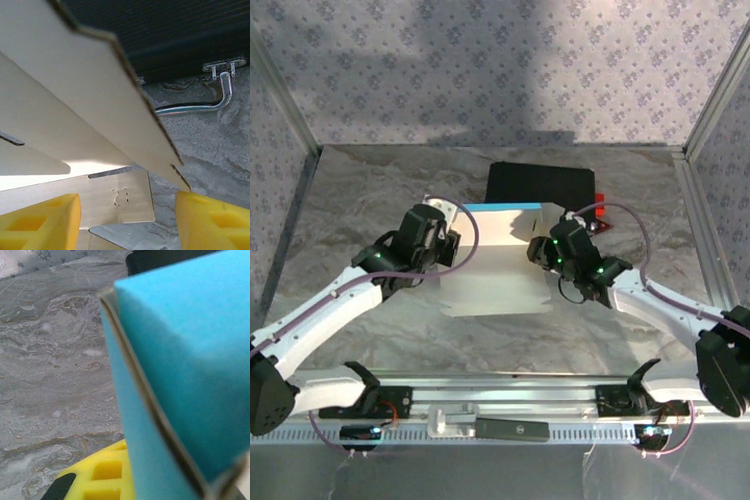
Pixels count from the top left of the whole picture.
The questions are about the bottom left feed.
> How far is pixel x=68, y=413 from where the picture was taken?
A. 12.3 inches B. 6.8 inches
A.
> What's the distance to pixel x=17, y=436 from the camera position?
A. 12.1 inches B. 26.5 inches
A.
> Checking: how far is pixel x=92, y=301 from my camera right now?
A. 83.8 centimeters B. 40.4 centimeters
B.
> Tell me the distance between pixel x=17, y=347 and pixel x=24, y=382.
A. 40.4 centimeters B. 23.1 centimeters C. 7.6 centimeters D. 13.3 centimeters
C.
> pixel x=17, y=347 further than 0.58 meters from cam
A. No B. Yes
A.
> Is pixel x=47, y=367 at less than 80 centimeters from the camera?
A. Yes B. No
A.
